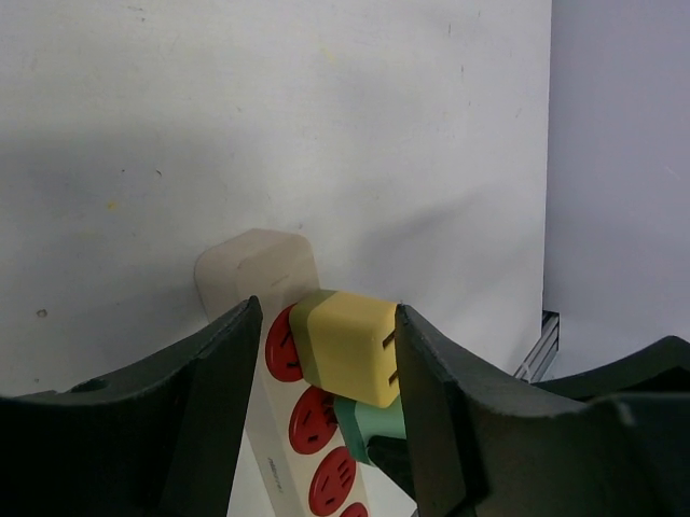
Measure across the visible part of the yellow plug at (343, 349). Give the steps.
Actual span ≈ 4.5 cm
Edges: (341, 292), (345, 397)
Span in the image = sqrt((345 - 341)^2 + (397 - 292)^2) = 105 px
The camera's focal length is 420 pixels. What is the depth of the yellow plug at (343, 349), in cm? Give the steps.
Distance = focal length * actual span / span in the image = 420 * 4.5 / 105 = 18.0 cm
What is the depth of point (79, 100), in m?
0.141
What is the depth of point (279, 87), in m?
0.206
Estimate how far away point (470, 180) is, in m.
0.388
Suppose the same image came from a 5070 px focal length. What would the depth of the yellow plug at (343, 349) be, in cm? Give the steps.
Distance = focal length * actual span / span in the image = 5070 * 4.5 / 105 = 217.3 cm
